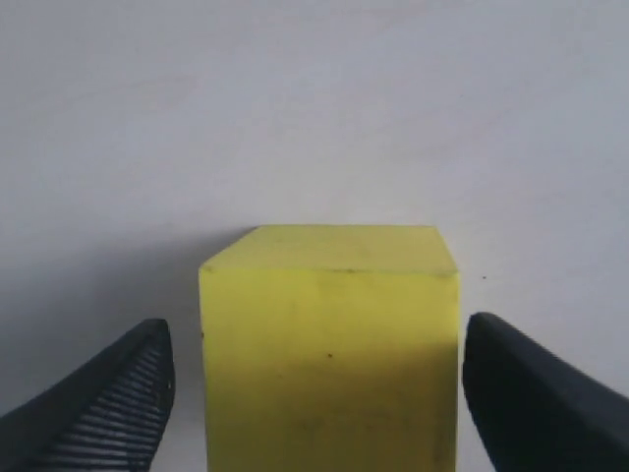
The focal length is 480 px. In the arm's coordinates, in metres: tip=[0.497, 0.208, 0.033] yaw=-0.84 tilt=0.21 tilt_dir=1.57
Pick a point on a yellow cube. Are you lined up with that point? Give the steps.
Yellow cube: at (330, 322)
Going straight down, the gripper lands at: (319, 353)
Offset right in the image ≈ 0.002 m
Offset up in the image ≈ 0.011 m
Image right, in the arm's axes = (cos(yaw), sin(yaw)) = (cos(-0.84), sin(-0.84)) = (0.667, -0.745)
Image up, in the arm's axes = (-sin(yaw), cos(yaw)) = (0.745, 0.667)
Move = offset right × image right + offset up × image up = 0.002 × (0.667, -0.745) + 0.011 × (0.745, 0.667) = (0.010, 0.006) m
Goal = tip + move = (0.497, 0.208) + (0.010, 0.006) = (0.507, 0.214) m
Length of the move = √(0.010² + 0.006²) = 0.012 m
Lined up (within 0.02 m)? 0.012 < 0.02, so yes
